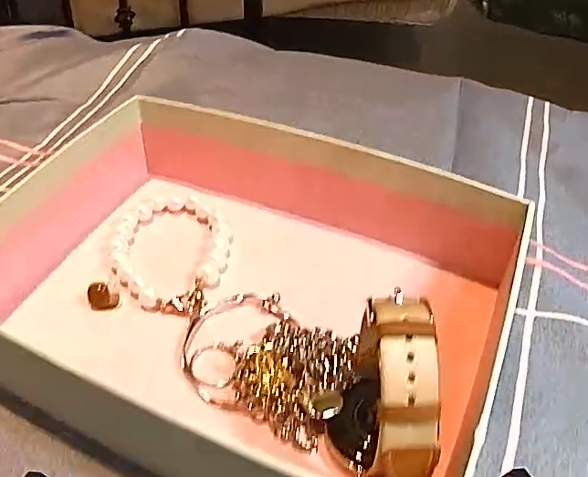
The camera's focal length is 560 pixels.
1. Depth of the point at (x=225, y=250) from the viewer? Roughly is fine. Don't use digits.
Ten inches.
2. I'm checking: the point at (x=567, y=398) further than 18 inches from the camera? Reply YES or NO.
NO.
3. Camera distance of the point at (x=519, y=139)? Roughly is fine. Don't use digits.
Fourteen inches.
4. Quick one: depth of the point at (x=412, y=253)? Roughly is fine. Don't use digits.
Ten inches.
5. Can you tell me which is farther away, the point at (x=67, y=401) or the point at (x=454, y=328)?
The point at (x=454, y=328).
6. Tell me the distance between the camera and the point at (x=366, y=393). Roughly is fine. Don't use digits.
Eight inches.
